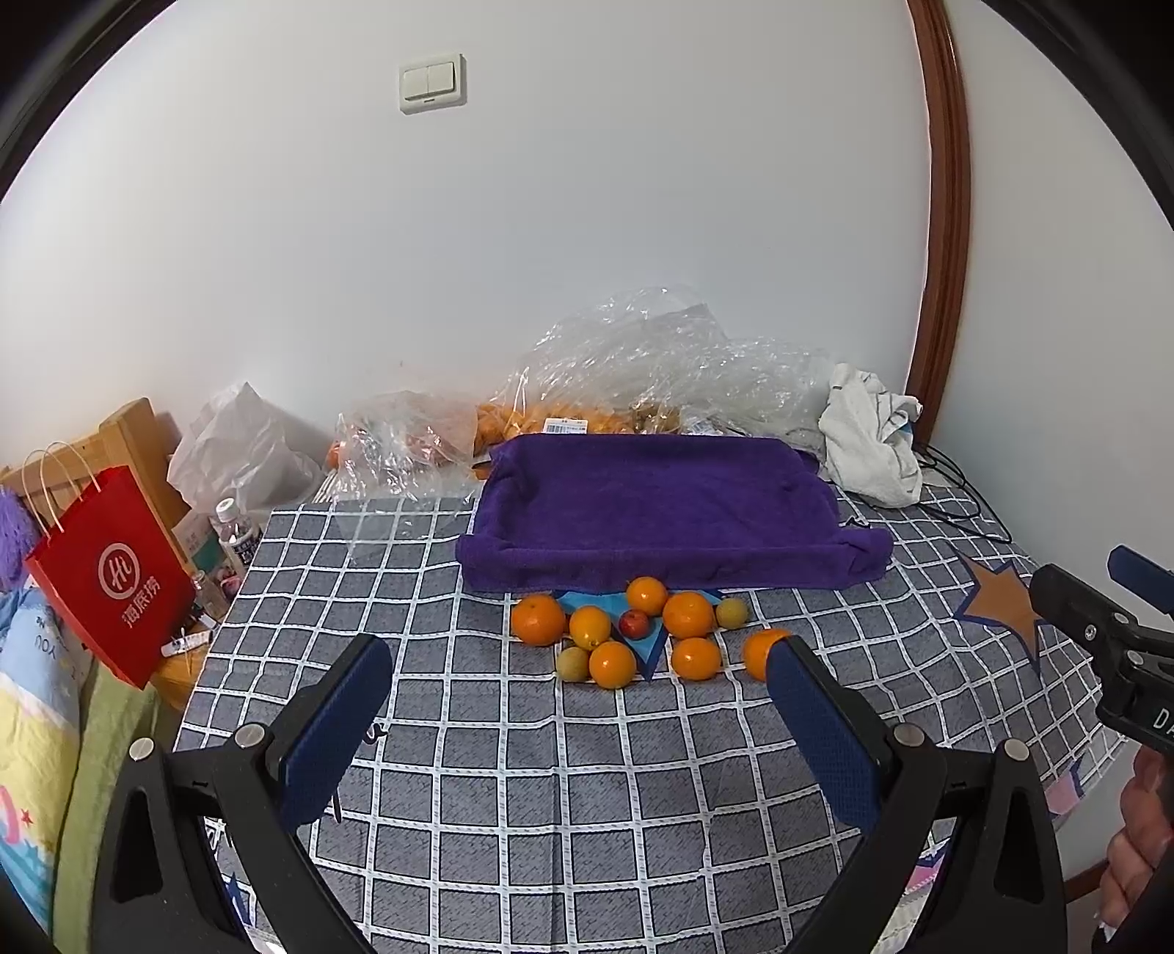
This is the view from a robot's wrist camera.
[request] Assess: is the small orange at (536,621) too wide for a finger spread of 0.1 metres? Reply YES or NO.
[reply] NO.
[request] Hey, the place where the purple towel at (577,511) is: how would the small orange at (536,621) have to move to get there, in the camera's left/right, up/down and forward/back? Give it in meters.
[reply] 0.030 metres right, 0.080 metres up and 0.135 metres forward.
